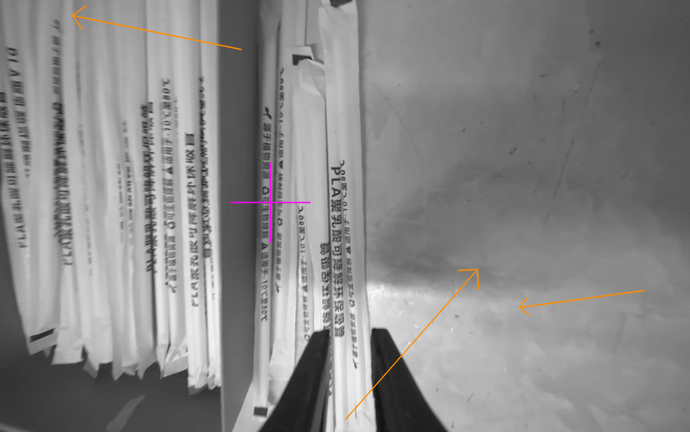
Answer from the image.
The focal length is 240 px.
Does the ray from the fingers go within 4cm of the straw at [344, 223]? yes
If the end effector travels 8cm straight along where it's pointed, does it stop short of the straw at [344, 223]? no
